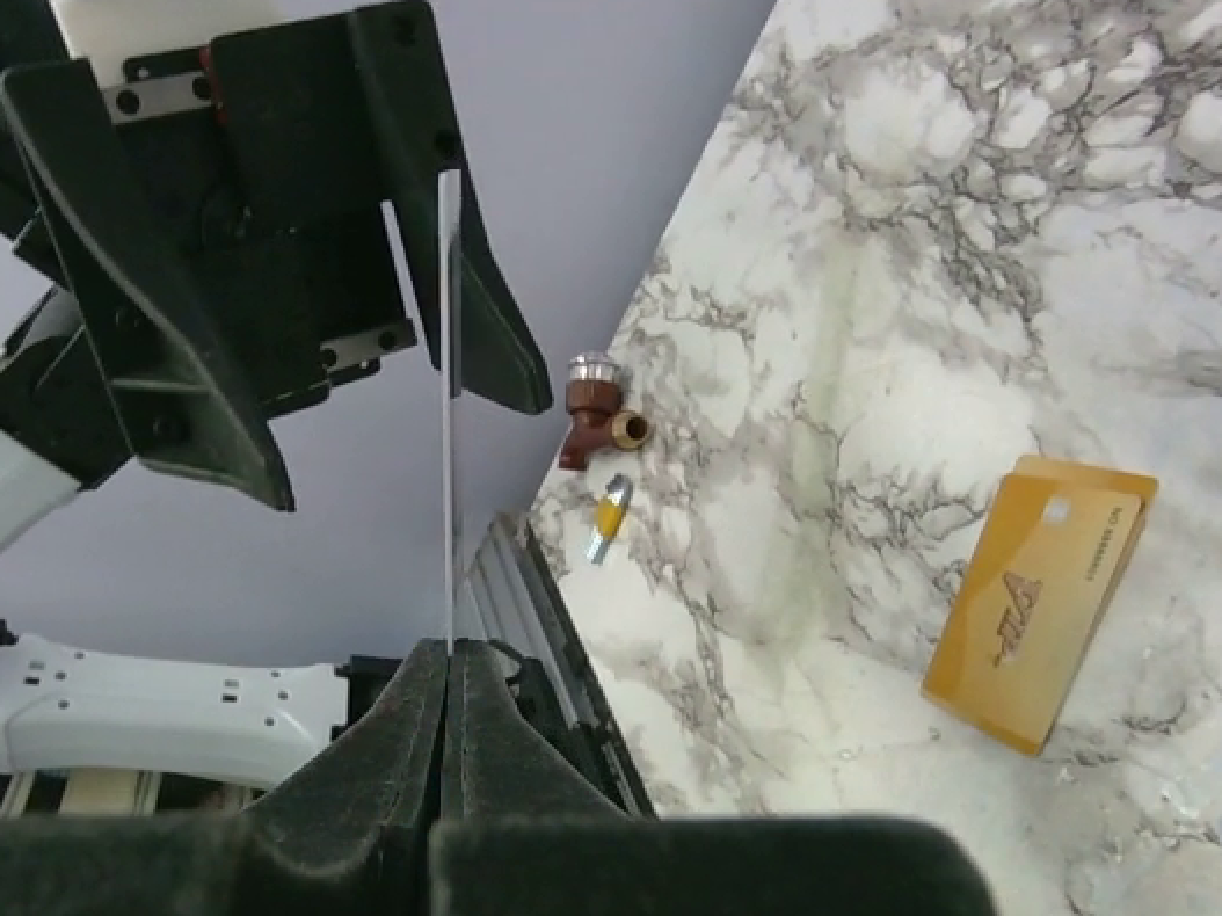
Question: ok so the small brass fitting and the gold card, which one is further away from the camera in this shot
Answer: the small brass fitting

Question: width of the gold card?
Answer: 5.2 centimetres

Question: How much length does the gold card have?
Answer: 9.7 centimetres

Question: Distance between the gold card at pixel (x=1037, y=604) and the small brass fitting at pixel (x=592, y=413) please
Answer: 37.1 centimetres

